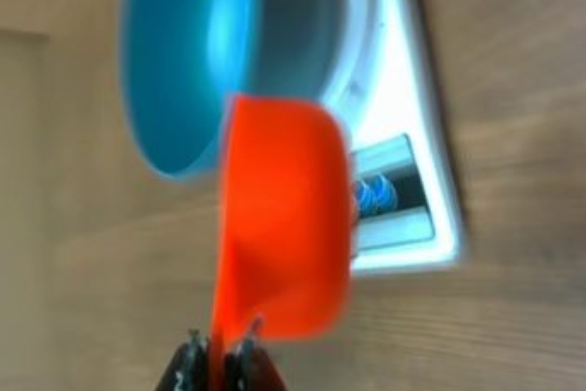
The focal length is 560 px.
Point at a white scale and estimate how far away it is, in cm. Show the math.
Pixel: (380, 89)
Edges: (325, 87), (429, 68)
Apparent size = √((429 - 325)² + (87 - 68)²) = 106 px
Real size ≈ 5.1 cm
Depth = focal length · real size / apparent size = 560 · 5.1 / 106 = 26.9 cm
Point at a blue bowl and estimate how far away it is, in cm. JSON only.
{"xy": [228, 21], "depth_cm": 37.0}
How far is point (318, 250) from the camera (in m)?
0.11
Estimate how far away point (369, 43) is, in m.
0.28
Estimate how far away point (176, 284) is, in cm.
53.5
